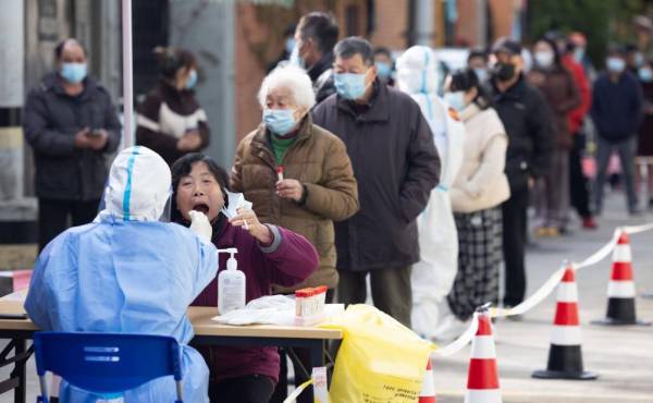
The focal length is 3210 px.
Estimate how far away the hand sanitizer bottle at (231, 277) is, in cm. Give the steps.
Endpoints: (231, 248), (231, 311)
True size ≈ 24.9 cm
Apparent size = 311 − 248 = 63 px
Distance = focal length × true size ÷ apparent size = 3210 × 24.9 ÷ 63 = 1268.7 cm
